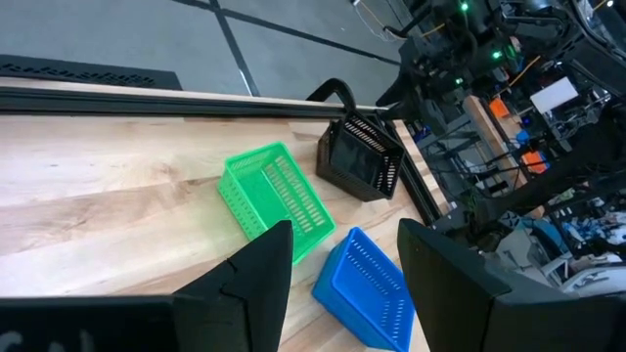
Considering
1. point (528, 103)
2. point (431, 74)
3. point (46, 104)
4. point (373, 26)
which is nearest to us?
point (46, 104)

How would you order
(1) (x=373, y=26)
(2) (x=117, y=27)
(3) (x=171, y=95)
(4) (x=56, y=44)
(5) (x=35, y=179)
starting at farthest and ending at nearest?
(1) (x=373, y=26) > (2) (x=117, y=27) > (4) (x=56, y=44) > (3) (x=171, y=95) > (5) (x=35, y=179)

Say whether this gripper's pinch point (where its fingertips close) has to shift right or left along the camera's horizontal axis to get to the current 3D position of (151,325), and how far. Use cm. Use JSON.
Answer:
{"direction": "left", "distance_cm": 2.9}

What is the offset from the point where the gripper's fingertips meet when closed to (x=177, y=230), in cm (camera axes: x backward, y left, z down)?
(-25.4, 17.0, 4.0)

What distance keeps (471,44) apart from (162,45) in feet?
5.196

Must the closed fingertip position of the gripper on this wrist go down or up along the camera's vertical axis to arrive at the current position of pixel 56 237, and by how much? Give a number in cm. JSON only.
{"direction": "down", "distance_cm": 3.4}

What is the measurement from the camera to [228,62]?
1.866 m

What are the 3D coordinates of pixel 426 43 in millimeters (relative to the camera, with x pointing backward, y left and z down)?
(-471, -166, -203)

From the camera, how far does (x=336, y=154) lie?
24.77 inches

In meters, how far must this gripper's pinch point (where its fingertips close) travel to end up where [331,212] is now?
0.452

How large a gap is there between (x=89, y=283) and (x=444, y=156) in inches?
123.37

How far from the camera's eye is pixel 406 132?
943mm

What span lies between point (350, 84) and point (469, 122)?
119.0 centimetres

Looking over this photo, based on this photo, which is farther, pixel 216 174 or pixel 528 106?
pixel 528 106

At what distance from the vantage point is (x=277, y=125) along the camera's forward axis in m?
0.566

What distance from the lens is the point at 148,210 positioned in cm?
35.1

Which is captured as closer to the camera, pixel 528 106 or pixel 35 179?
pixel 35 179

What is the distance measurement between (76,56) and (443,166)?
2779 mm

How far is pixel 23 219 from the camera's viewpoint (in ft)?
0.910

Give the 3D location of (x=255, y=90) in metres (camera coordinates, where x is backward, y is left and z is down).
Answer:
(-1.918, 0.365, -0.539)

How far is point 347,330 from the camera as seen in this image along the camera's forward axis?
46.1cm

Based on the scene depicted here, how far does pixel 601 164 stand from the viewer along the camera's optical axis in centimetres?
51.1

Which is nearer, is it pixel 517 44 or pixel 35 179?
pixel 35 179

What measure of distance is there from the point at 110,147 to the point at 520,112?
3.230 m

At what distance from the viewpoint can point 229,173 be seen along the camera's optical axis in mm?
388

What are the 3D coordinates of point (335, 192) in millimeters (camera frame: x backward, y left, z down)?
(-594, -37, 24)

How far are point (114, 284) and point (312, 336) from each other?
0.247 meters
